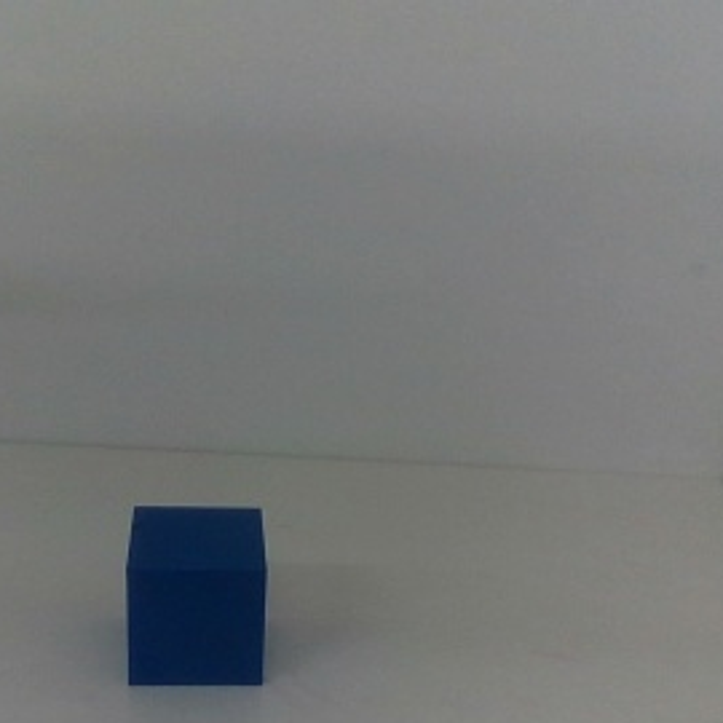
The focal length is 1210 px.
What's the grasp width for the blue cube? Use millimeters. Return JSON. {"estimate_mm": 50}
